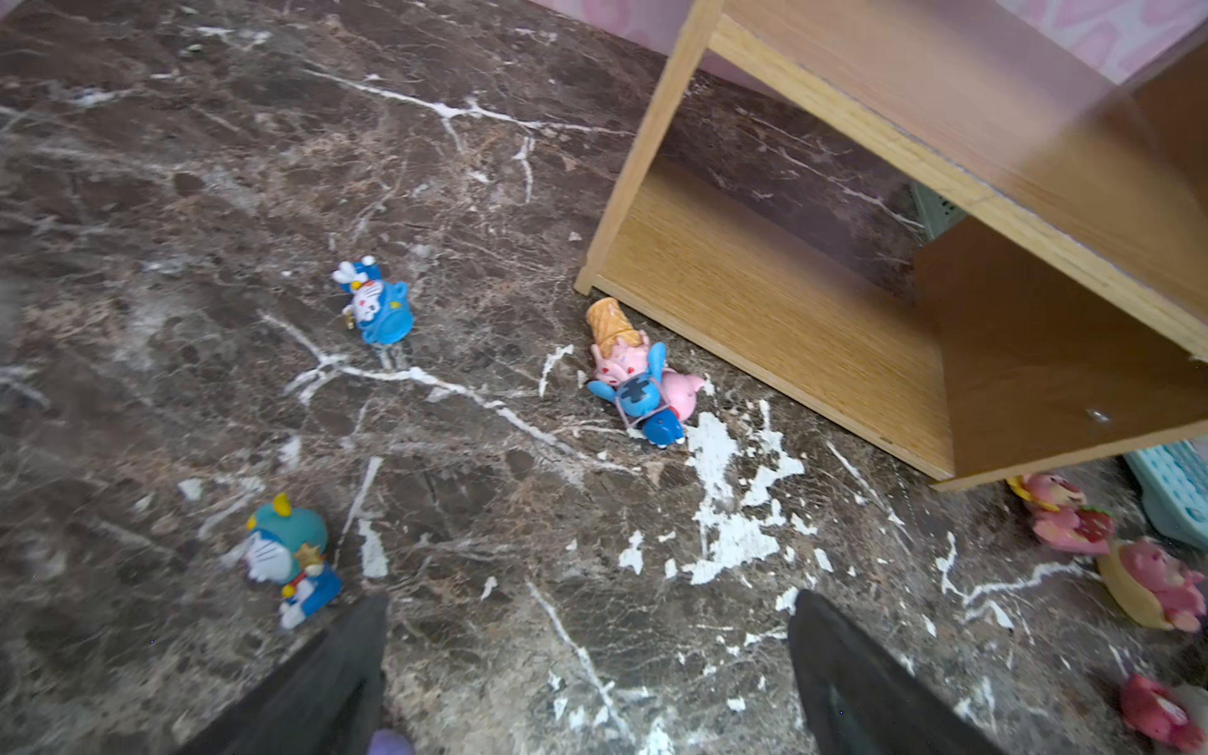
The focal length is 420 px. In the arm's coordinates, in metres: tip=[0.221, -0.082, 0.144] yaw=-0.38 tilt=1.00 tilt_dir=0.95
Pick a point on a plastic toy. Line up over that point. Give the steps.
Plastic toy: pixel (287, 541)
Going straight down, the gripper lands at: (495, 617)
Gap right in the image ≈ -0.091 m
Gap up in the image ≈ 0.026 m
Image right, in the arm's axes = (cos(yaw), sin(yaw)) = (cos(-0.38), sin(-0.38)) = (0.929, -0.371)
Image up, in the arm's axes = (-sin(yaw), cos(yaw)) = (0.371, 0.929)
Move = gap right * image right + gap up * image up = -0.091 * (0.929, -0.371) + 0.026 * (0.371, 0.929) = (-0.075, 0.058) m
Goal = tip + move = (0.221, -0.082) + (-0.075, 0.058) = (0.146, -0.024) m
Length of the move = sqrt((-0.075)^2 + 0.058^2) = 0.095 m
Lined up to begin with (within 0.02 m)? 0.095 >= 0.02, so no
